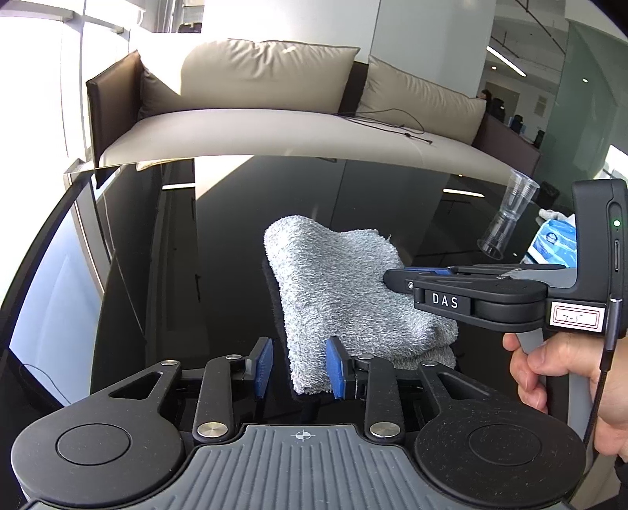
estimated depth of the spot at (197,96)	1.001 m
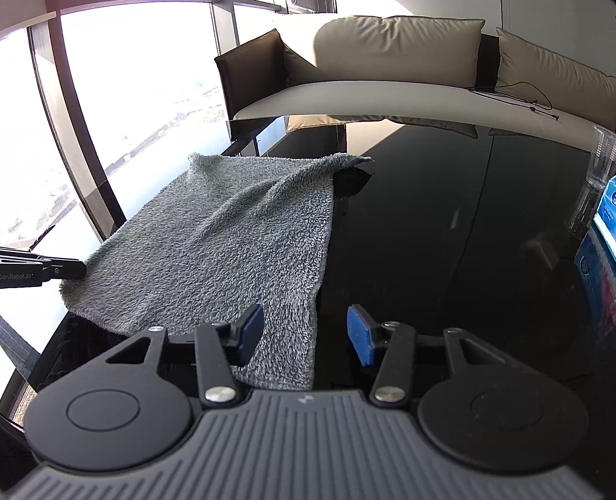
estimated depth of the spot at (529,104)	0.817 m
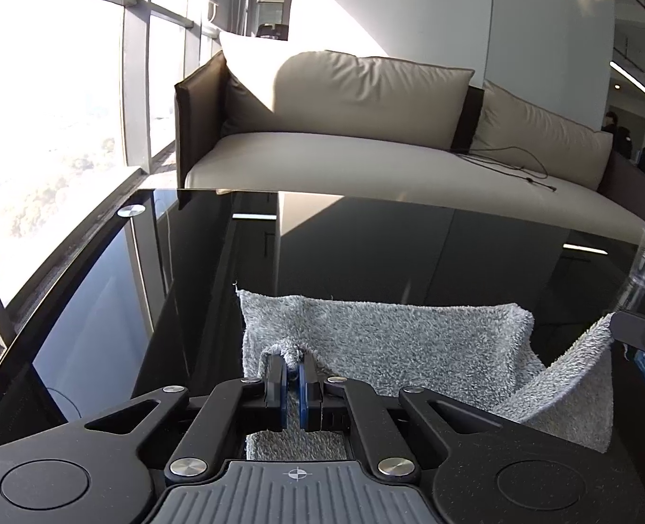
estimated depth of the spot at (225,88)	1.197 m
